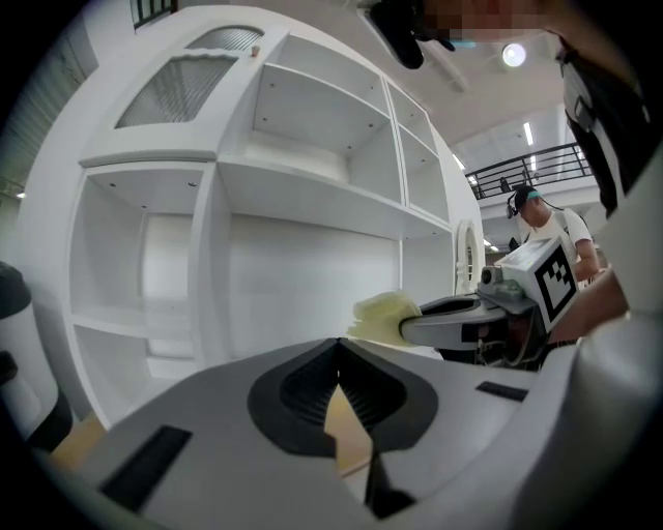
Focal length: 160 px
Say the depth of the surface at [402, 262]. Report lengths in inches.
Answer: Looks like 28.0 inches.
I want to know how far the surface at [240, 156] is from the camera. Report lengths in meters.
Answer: The camera is 0.192 meters from the surface at [240, 156].
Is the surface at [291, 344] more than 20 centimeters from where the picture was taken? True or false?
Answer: True
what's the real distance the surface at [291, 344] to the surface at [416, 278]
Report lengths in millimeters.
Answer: It comes to 568 millimeters.
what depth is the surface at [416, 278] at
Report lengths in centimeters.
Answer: 64.0 centimeters, roughly.
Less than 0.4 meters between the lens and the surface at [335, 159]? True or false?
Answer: False
